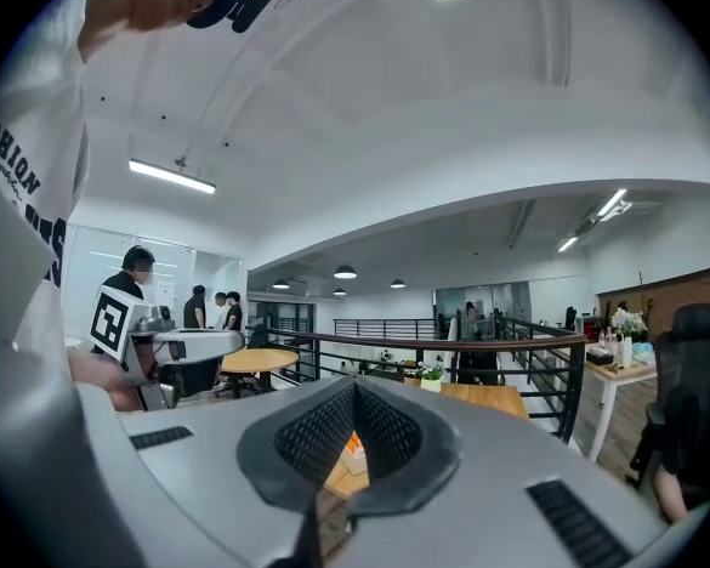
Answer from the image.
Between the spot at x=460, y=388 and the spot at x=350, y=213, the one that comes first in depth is the spot at x=460, y=388.
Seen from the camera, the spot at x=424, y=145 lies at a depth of 1.63 m.
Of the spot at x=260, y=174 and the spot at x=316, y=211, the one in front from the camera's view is the spot at x=316, y=211.
